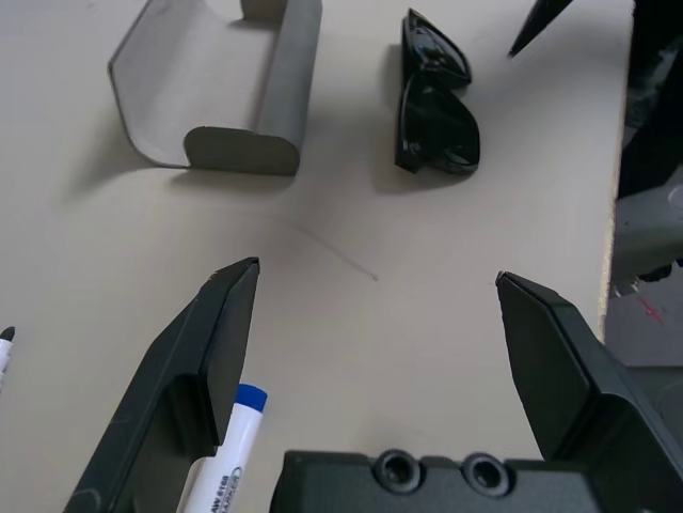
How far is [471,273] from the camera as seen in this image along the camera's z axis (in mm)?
206

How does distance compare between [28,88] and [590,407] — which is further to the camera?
[28,88]

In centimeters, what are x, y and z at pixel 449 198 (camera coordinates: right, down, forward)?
(6.0, -3.4, 23.1)

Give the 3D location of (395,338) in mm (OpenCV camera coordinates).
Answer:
(24, 34, 184)

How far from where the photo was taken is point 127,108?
19.7cm

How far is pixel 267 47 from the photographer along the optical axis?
0.938 ft

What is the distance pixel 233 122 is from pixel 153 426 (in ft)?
0.678

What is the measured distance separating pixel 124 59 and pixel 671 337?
1.190 metres

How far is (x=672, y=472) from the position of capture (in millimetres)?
65

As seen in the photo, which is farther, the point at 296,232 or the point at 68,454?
the point at 296,232

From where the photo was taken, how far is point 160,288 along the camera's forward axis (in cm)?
18.6

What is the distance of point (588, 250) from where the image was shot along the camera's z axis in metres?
0.222

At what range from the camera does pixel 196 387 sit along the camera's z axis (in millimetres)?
79

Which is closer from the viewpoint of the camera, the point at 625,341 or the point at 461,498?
the point at 461,498

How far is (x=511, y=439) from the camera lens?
0.543 ft

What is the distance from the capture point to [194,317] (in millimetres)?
92

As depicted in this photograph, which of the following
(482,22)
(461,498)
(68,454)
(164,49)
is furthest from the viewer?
(482,22)

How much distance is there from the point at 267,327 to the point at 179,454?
0.100 m

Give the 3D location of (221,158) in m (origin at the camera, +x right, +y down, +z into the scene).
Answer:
(-0.061, -0.052, 0.215)

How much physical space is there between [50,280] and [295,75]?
0.158m

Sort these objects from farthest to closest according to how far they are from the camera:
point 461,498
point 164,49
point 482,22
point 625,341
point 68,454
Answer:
point 625,341
point 482,22
point 164,49
point 68,454
point 461,498

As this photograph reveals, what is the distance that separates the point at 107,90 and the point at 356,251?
186mm

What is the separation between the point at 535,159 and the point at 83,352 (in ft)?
0.845
